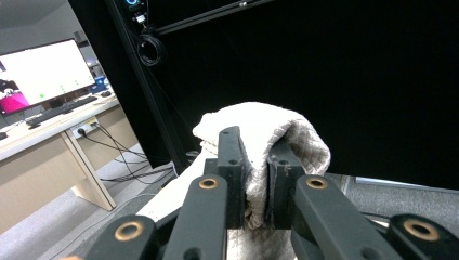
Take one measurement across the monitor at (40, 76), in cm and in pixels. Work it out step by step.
Real size ≈ 35.0 cm
Endpoints: (31, 48), (48, 99)
Apparent size = √((48 - 31)² + (99 - 48)²) = 54 px
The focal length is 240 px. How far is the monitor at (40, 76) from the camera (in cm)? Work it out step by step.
Depth = focal length · real size / apparent size = 240 · 35.0 / 54 = 155.6 cm
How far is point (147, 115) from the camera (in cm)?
155.7
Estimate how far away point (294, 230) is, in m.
0.074
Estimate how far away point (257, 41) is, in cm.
106.9
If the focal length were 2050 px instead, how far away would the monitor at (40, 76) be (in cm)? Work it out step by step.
Depth = focal length · real size / apparent size = 2050 · 35.0 / 54 = 1328.7 cm
